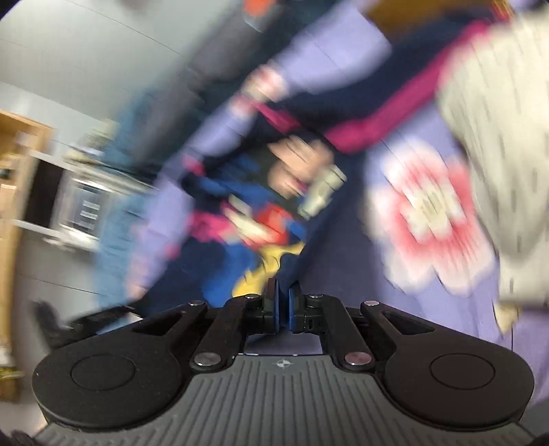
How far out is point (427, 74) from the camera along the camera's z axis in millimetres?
236

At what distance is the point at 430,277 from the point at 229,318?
0.635 feet

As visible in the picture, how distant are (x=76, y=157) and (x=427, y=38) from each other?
1265 mm

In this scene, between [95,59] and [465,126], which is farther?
[95,59]

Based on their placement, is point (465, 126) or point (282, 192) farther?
point (282, 192)

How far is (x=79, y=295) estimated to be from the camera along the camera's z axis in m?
1.058

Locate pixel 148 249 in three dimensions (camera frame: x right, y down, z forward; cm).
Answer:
(-38.1, 7.7, 64.5)

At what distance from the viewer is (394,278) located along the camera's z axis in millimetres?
222

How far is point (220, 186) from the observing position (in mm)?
449

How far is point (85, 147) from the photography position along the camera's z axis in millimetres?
1605

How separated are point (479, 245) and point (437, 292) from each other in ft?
0.184

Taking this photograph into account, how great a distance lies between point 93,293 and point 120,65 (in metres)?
1.581

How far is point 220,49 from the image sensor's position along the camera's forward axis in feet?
2.404

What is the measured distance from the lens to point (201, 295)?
415 millimetres

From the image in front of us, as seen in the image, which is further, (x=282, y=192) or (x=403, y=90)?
(x=282, y=192)

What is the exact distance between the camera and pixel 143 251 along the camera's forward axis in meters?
0.659

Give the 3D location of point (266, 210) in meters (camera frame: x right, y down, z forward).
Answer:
(-0.024, -0.017, 0.364)
